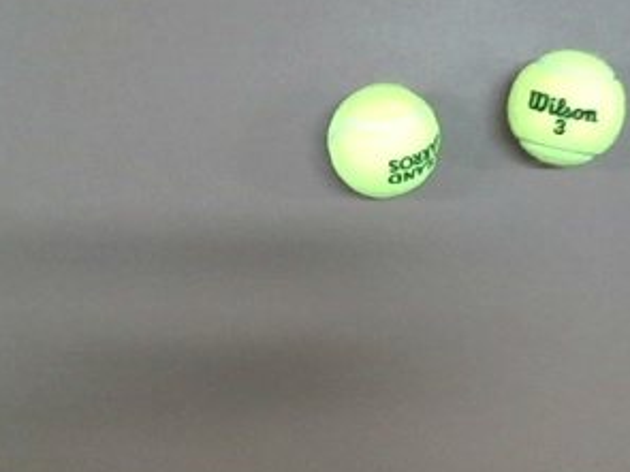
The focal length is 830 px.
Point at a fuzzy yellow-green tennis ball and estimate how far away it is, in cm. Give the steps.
Location: (383, 129)
Opposite edges: (383, 84), (383, 197)
Span in the image = 197 - 84 = 113 px
True span ≈ 6.6 cm
Depth = focal length · true span / span in the image = 830 · 6.6 / 113 = 48.5 cm
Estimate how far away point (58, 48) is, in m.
0.520
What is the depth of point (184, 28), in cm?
52.1
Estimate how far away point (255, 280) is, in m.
0.539
